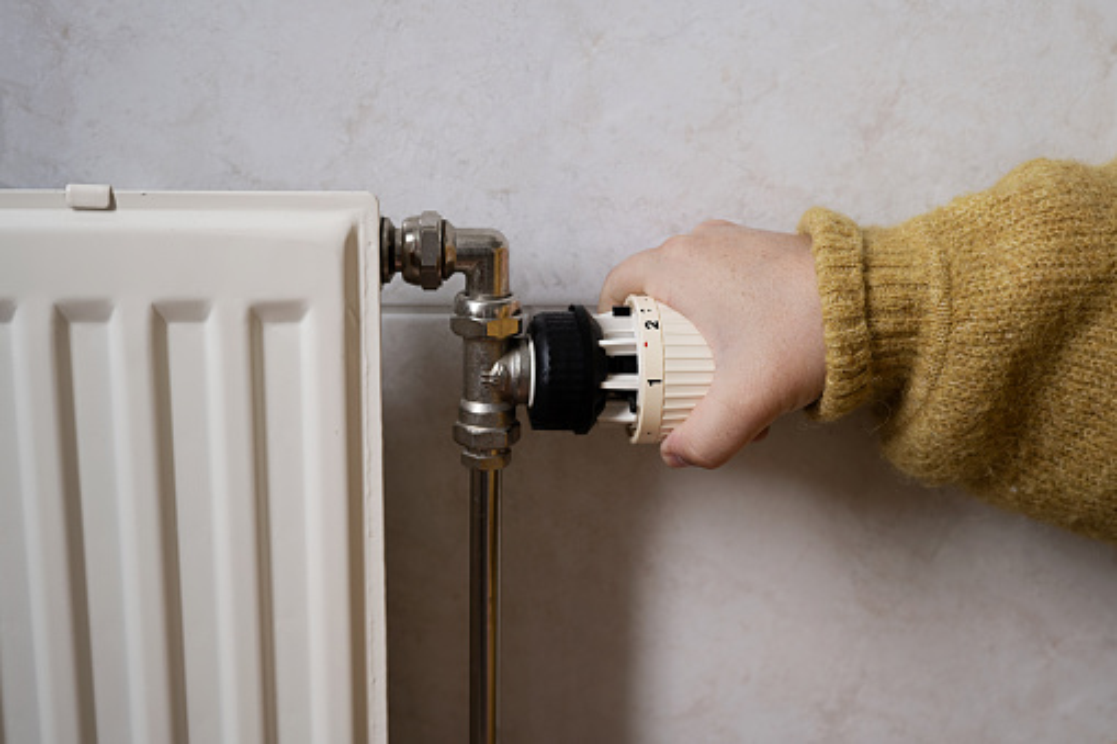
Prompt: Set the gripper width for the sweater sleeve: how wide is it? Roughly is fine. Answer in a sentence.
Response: The estimated width of the sweater sleeve is 13 cm.

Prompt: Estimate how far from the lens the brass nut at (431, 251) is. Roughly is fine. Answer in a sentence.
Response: The estimated depth of the brass nut at (431, 251) from the camera is 55 cm.

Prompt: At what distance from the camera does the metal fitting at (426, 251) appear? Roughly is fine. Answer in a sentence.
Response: The camera is separated from the metal fitting at (426, 251) by 55 cm.

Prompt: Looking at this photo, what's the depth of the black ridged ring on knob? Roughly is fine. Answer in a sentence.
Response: The camera is separated from the black ridged ring on knob by 55 cm.

